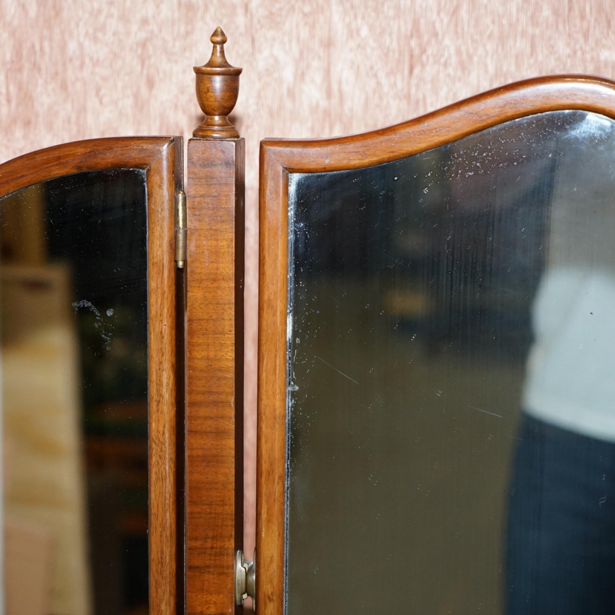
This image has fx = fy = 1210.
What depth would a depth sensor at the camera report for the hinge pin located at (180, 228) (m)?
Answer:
0.671 metres
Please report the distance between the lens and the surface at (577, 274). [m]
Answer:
0.645 metres
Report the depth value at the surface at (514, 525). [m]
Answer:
0.663 metres
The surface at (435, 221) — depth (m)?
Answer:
0.652 metres
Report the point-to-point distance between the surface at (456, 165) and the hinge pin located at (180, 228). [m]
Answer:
0.154 metres
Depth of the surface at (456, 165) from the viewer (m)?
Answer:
0.648 metres
